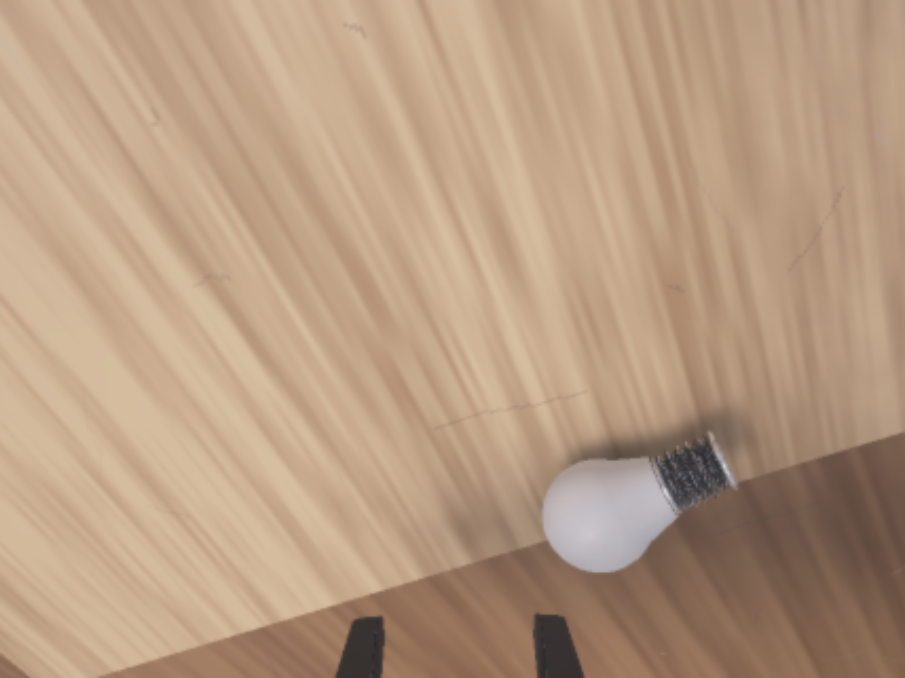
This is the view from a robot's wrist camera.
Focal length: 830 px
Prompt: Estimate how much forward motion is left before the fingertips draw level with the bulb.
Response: 0.6 inches

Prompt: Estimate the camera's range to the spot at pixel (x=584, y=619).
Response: 7.5 inches

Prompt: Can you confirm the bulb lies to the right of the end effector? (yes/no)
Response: yes

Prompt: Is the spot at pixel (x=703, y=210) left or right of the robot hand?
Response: right

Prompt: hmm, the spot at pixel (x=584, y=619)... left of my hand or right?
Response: right

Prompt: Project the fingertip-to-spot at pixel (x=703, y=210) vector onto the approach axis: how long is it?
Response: 1.2 inches

